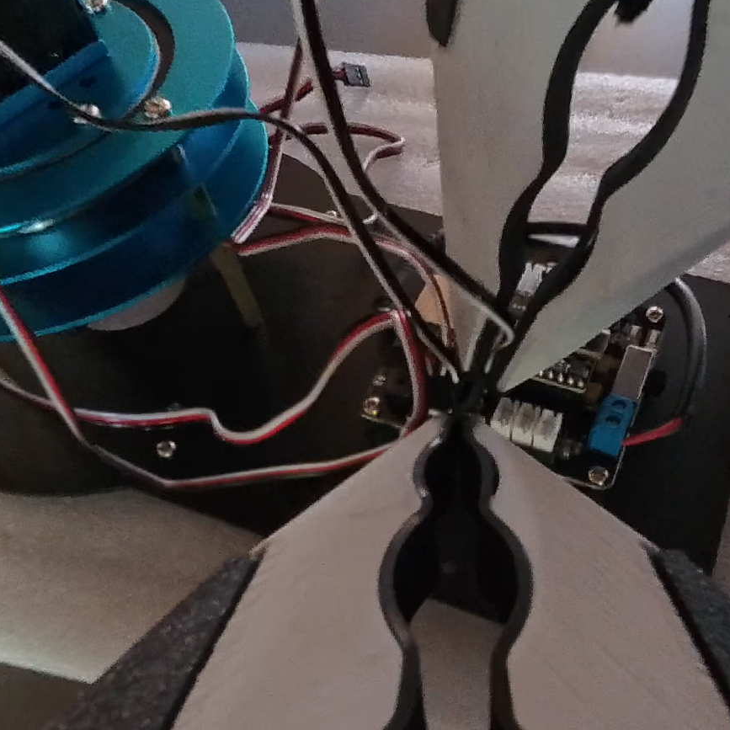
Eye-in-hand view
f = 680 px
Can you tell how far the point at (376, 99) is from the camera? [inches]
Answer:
12.4 inches
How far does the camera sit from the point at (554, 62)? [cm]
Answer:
11.6 centimetres
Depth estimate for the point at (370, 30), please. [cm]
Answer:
35.8 centimetres
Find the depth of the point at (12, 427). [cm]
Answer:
22.2 centimetres
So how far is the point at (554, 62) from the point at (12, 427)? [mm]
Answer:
185 millimetres
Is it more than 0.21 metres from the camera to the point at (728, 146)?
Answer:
no
